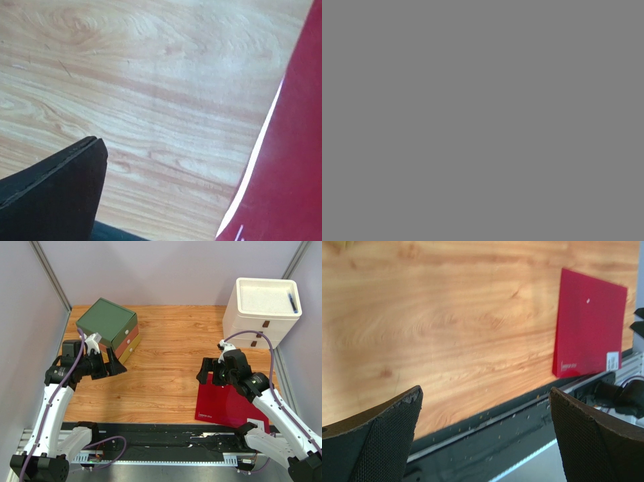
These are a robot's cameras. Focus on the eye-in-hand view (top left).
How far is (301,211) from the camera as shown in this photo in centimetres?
28.4

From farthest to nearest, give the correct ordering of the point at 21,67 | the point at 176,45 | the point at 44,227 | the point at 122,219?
the point at 21,67 > the point at 122,219 > the point at 176,45 > the point at 44,227

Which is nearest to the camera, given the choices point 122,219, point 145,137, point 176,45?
point 176,45

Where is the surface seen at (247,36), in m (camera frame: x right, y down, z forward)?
(0.062, -0.060, 0.287)

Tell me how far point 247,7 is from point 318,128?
0.098m

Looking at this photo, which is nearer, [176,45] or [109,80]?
[176,45]

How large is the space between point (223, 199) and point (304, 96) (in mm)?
101

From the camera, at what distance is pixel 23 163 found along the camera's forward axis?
16.08 inches

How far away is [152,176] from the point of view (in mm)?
344

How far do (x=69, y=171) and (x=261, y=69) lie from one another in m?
0.195

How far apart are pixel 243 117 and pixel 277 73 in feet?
0.137

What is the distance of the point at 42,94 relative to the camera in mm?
385

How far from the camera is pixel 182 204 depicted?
0.335 metres

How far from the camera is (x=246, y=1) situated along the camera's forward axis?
0.284m

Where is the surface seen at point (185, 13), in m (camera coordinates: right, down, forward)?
(0.019, -0.080, 0.307)

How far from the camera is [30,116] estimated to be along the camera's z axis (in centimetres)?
39.5

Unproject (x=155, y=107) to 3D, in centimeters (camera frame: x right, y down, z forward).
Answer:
(-0.3, -1.1, 33.2)

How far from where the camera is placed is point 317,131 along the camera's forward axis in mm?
272

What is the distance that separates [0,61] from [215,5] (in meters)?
0.215

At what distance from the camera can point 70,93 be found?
1.212 feet

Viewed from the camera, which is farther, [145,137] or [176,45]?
[145,137]

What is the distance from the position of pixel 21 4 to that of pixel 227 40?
0.193 meters

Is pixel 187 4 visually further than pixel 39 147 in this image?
No
